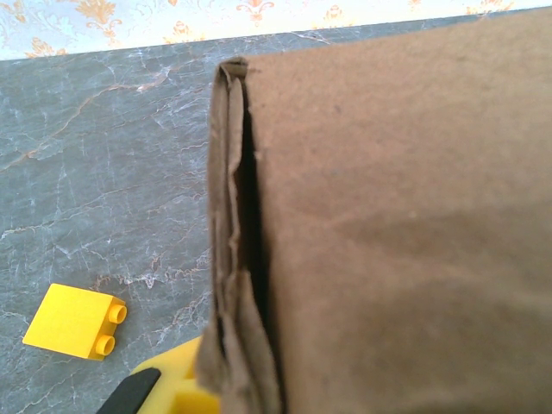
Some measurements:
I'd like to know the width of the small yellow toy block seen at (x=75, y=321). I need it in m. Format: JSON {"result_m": 0.041}
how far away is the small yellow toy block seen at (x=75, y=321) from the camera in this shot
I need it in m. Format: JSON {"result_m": 0.174}
